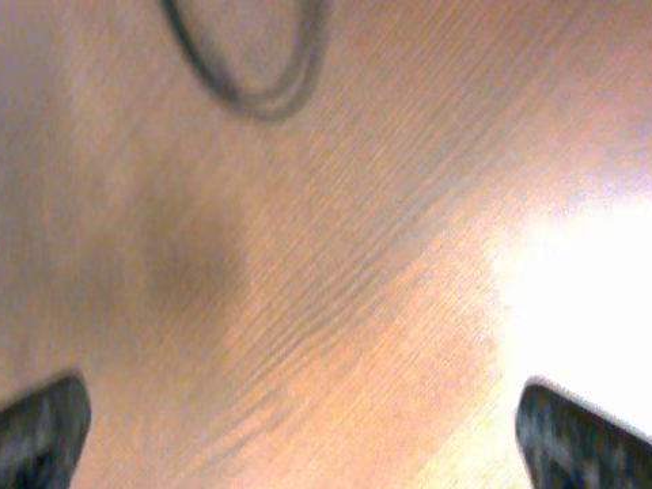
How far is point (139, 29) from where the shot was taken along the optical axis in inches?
8.83

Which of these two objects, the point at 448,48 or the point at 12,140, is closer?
the point at 448,48

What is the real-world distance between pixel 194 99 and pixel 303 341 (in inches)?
5.31

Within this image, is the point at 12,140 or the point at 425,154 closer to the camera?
the point at 425,154

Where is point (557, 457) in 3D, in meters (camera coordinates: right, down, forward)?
(0.042, 0.039, 0.081)

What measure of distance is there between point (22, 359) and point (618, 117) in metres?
0.326

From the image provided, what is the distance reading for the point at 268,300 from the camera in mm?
221

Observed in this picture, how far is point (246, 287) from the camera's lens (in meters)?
0.222

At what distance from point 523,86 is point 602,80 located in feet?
0.112

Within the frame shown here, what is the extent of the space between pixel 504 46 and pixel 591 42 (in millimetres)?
38

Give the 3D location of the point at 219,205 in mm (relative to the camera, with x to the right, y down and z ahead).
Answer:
(-54, -20, 222)

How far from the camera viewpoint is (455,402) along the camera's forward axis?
214 mm

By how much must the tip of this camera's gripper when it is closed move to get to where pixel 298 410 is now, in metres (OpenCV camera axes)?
(-0.010, 0.049, 0.126)

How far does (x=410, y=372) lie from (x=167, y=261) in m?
0.135

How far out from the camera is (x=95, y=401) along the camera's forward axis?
9.11 inches

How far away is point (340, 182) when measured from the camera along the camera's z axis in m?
0.216

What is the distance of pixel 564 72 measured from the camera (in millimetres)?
206

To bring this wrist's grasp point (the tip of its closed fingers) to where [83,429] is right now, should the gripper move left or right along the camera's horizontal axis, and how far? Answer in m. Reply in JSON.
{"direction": "left", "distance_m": 0.046}

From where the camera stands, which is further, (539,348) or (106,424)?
(106,424)

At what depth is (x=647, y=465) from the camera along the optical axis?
62 mm

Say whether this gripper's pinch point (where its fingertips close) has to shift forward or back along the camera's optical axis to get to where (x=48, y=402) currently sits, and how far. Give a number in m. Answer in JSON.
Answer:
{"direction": "back", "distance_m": 0.019}

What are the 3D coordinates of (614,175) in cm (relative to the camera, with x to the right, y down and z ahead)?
(13.1, -3.1, 20.5)

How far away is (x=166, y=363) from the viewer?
0.745 ft

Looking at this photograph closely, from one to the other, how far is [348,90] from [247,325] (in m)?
0.127

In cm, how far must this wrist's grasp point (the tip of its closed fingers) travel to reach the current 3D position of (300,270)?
12.7
